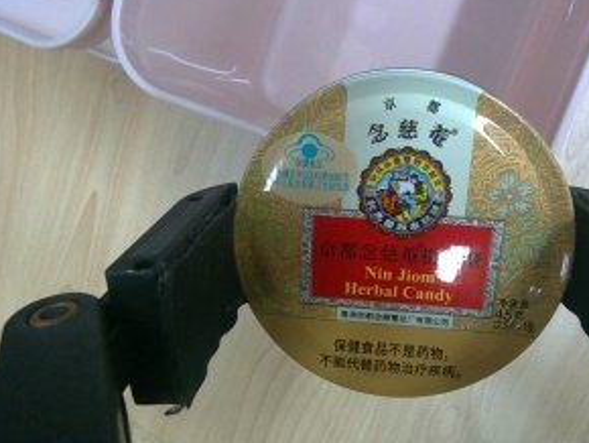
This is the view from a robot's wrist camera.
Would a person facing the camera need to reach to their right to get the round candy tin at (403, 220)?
No.
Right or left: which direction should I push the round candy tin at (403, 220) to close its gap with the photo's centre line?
Left.
